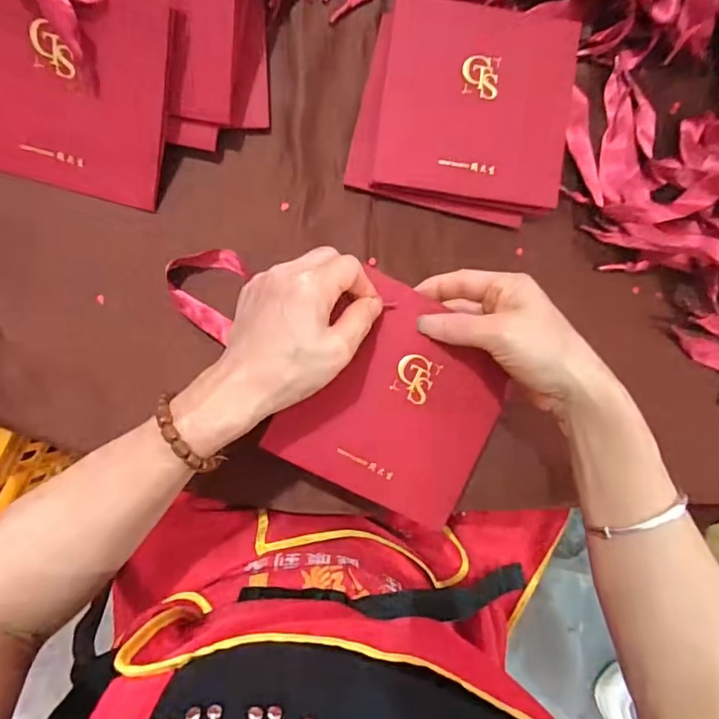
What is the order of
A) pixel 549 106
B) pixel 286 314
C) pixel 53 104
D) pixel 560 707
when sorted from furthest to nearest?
1. pixel 560 707
2. pixel 549 106
3. pixel 53 104
4. pixel 286 314

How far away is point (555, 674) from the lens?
0.91 metres

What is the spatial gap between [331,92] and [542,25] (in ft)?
0.55

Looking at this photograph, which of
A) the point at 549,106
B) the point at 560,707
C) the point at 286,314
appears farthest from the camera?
the point at 560,707

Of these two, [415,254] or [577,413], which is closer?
[577,413]

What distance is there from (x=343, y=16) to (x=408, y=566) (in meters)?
0.44

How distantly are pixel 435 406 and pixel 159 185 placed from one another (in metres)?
0.25

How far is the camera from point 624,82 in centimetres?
39.3

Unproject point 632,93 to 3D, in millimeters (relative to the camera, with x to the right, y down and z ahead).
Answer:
(217, -211, 390)

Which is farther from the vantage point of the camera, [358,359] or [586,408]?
[358,359]

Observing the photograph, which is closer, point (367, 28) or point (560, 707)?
point (367, 28)

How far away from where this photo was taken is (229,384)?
0.881ft

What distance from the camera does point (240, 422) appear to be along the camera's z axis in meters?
0.27

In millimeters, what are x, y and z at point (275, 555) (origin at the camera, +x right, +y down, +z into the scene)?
(-64, 148, 384)

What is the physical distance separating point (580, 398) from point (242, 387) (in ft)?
0.62

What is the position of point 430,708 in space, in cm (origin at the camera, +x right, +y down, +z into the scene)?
(2.8, 13.9, 20.2)

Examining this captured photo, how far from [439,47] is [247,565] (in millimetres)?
405

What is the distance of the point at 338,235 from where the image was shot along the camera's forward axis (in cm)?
37.6

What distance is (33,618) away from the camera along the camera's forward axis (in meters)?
0.26

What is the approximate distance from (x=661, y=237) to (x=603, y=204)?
49 millimetres

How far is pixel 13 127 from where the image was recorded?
33.2 centimetres

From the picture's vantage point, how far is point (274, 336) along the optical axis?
268 millimetres

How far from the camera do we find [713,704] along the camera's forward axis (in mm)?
258
